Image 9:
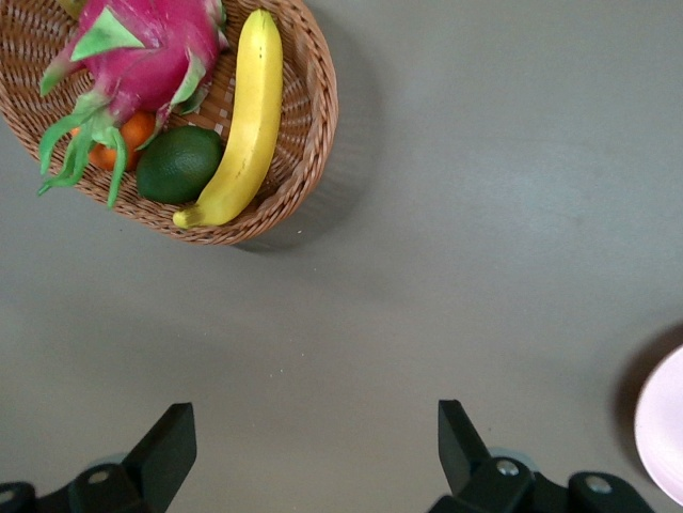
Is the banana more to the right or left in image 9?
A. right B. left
B
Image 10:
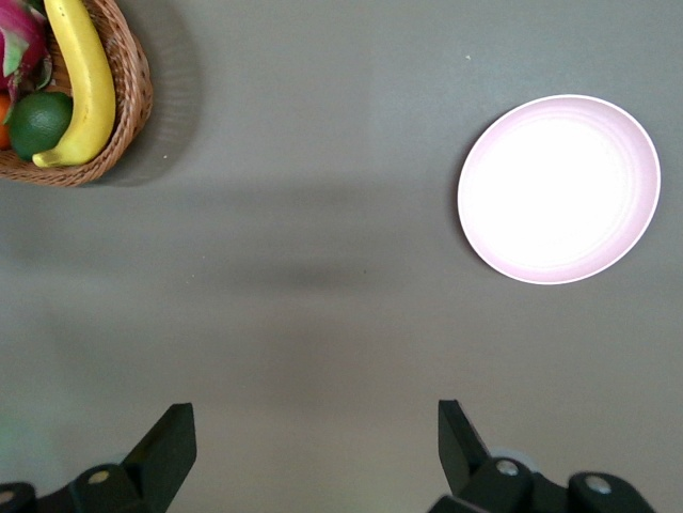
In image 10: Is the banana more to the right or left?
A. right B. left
B
